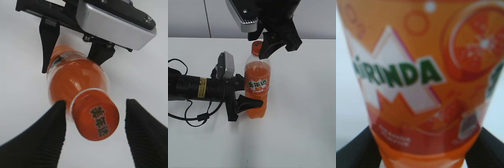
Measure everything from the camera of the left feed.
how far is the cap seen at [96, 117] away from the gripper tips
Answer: 10mm
